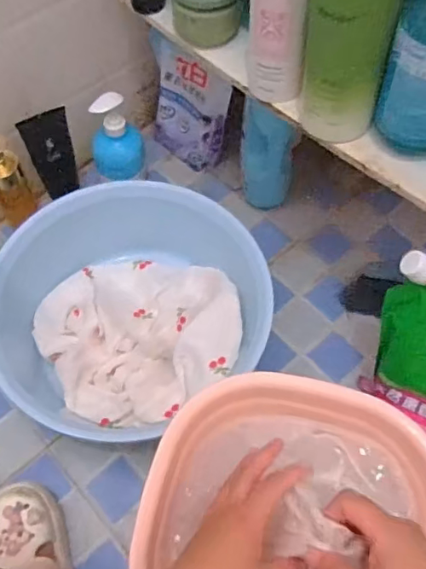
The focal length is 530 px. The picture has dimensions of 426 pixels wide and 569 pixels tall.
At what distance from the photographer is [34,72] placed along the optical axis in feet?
2.691

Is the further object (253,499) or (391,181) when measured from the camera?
(391,181)

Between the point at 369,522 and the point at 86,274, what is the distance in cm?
61.2

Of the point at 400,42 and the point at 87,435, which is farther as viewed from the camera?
the point at 87,435

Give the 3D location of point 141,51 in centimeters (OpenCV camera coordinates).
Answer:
(-12.3, -39.8, 91.5)

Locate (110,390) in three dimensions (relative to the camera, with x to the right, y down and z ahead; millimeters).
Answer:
(-147, 153, 746)

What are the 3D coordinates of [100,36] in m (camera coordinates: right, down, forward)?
(-0.181, -0.395, 0.850)

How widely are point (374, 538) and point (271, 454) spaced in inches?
4.69

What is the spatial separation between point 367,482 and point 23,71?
743 mm

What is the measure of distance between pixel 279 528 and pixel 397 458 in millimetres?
155

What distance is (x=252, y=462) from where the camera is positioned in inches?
17.36

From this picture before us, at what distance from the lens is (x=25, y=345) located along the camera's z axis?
767 millimetres

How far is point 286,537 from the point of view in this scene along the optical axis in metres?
0.398

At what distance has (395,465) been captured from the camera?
1.641ft

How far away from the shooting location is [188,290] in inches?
33.95

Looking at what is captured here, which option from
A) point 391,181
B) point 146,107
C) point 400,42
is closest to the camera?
point 400,42

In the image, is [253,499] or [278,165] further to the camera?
[278,165]

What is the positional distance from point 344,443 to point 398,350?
0.668ft

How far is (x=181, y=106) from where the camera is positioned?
37.01 inches

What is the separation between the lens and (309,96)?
0.566m

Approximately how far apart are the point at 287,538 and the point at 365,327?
1.638ft

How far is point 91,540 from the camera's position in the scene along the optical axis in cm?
69.9

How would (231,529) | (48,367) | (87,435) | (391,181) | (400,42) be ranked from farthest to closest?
(48,367) > (87,435) > (391,181) > (400,42) > (231,529)
